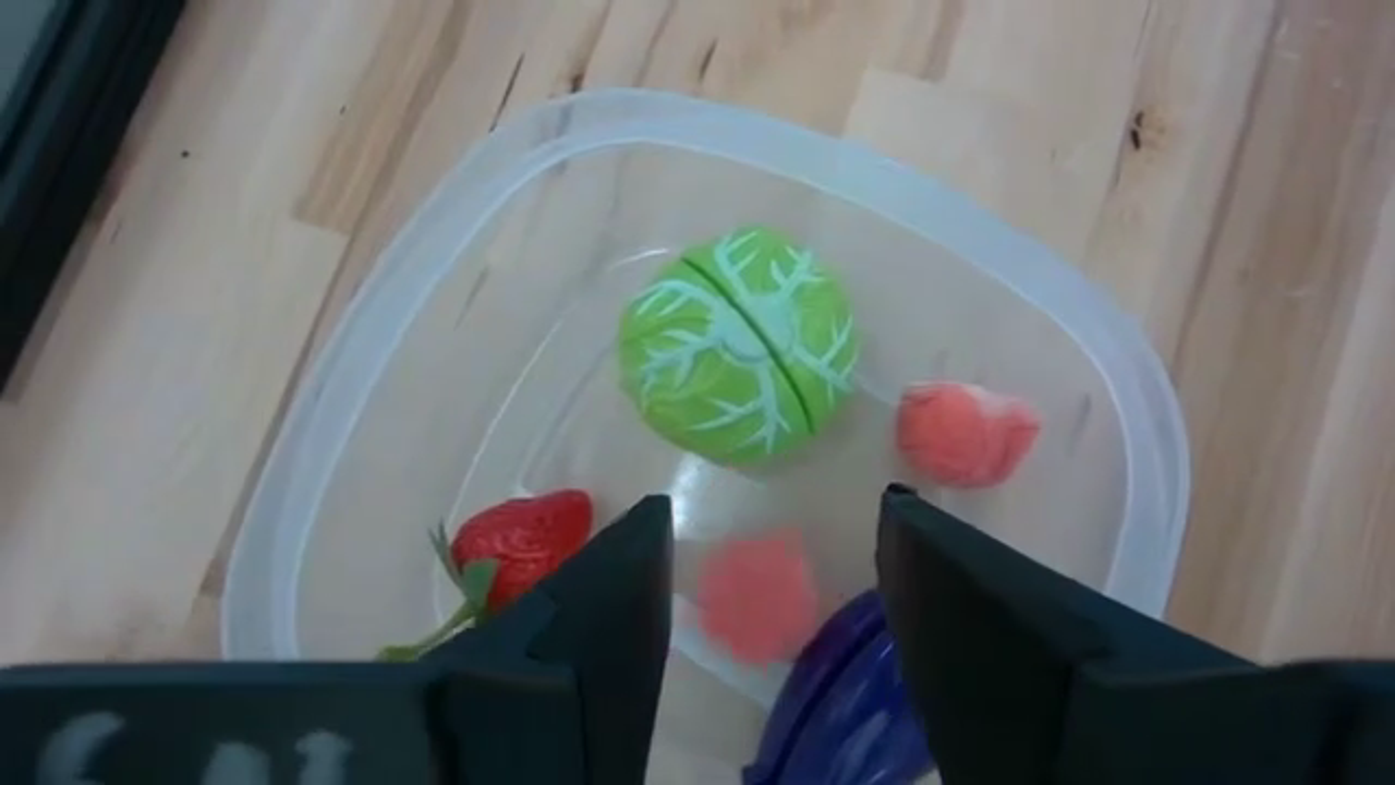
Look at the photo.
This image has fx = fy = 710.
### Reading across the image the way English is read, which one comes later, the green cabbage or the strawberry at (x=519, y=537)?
the green cabbage

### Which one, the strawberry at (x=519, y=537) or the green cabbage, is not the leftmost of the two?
the green cabbage

